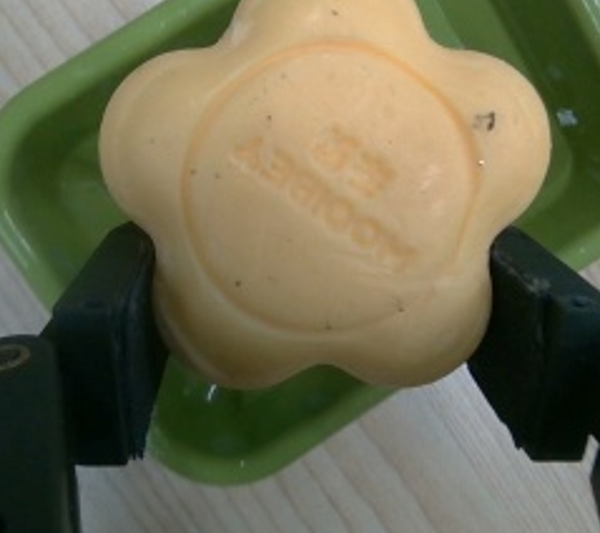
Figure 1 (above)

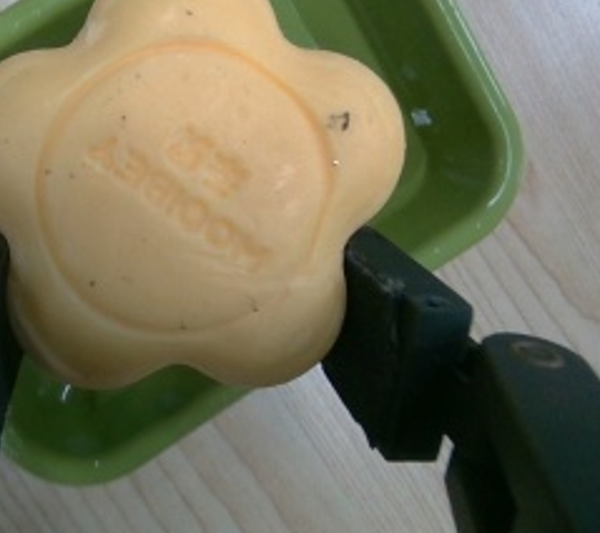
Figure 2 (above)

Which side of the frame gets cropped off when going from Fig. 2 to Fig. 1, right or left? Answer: right
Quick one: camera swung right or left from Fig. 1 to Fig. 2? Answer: right
